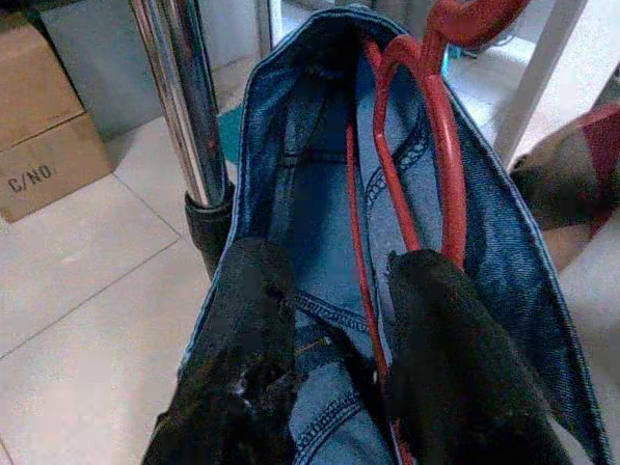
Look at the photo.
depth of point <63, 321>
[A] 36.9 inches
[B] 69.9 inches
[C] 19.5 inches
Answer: A
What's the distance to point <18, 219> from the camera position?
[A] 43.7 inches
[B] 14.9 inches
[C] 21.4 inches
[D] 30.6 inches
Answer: A
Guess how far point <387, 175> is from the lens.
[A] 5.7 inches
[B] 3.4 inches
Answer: A
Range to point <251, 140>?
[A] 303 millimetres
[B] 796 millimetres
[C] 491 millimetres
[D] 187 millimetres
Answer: D
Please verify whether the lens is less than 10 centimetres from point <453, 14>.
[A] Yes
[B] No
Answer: A
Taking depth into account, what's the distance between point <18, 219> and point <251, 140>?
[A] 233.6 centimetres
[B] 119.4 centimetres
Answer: B
